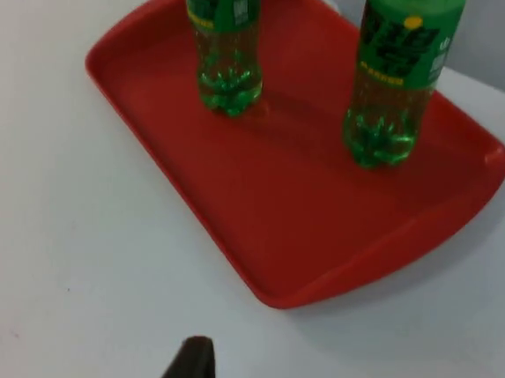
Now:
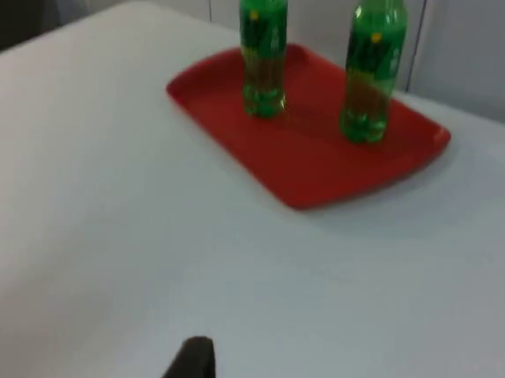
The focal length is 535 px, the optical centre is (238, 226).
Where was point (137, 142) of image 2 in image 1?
[39, 162]
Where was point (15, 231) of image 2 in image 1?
out of view
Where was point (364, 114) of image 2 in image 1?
[383, 128]
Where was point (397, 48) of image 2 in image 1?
[446, 39]
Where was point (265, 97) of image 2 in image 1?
[231, 83]
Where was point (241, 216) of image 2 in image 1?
[190, 315]
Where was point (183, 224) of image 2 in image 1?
[100, 333]
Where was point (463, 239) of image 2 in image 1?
out of view
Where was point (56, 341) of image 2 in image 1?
out of view
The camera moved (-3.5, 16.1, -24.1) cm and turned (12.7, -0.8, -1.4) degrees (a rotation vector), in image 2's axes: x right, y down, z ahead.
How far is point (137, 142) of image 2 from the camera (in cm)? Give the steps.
Same point in image 1: (39, 162)
Lens distortion: small
Corrected for the turn = (39, 162) rotated by (-12.7, 0.8, 1.4) degrees = (48, 276)
Shift in y = 276 - 142 = 134 px
Pixels from centre = 276 - 226 = 50 px
Depth = (focal length * move down - pixels from centre * move ahead) / shift = (535 * 16.1 - 50 * (-24.1)) / 134 = (8613.5 - (-1205)) / 134 = 9818.5 / 134 = 73.3 cm
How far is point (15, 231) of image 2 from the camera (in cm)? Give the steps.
Same point in image 1: out of view, so can't triangulate
Depth by eye ≈ 60.9 cm
